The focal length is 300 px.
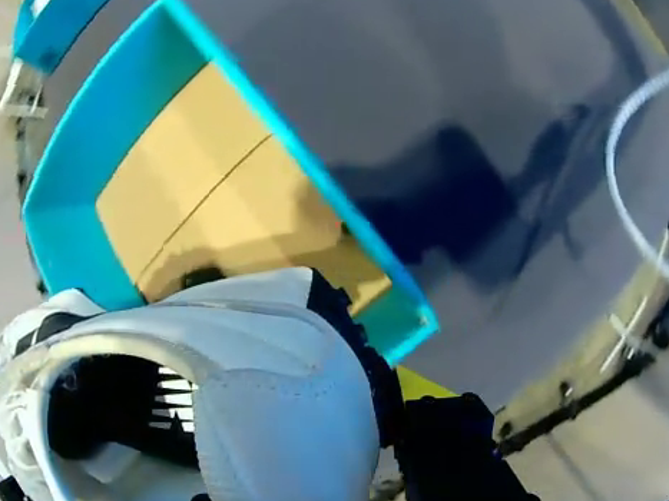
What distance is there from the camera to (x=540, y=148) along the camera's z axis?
11.12 inches

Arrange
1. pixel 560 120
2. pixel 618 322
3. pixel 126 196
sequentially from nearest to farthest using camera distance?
pixel 560 120
pixel 126 196
pixel 618 322

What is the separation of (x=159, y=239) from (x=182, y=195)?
0.065 meters

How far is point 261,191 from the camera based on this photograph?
31.8 cm

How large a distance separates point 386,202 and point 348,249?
2.48 inches

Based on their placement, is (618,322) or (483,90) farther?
(618,322)

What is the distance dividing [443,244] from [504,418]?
1325 millimetres

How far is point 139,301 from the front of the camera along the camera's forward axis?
34.3 cm

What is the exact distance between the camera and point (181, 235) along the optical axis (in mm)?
334

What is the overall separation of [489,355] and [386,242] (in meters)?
0.190

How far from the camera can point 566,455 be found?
0.794 m

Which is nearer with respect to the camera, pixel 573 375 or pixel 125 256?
pixel 125 256

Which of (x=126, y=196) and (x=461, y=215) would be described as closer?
(x=461, y=215)

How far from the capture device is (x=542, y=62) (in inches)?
10.44

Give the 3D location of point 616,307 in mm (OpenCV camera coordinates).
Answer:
(1385, 287, 994)

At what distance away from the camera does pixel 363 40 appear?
29.0cm

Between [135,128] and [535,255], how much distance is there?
52.1cm

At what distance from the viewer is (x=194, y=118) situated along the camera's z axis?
0.316 metres

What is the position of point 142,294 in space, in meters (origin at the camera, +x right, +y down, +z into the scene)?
(-0.263, 0.058, 0.350)

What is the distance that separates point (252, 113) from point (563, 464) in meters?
1.566

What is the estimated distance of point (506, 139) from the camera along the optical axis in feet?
0.941

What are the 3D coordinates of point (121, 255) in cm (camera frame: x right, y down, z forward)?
(-30.0, 0.7, 34.7)

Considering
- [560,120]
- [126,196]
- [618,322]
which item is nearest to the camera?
[560,120]
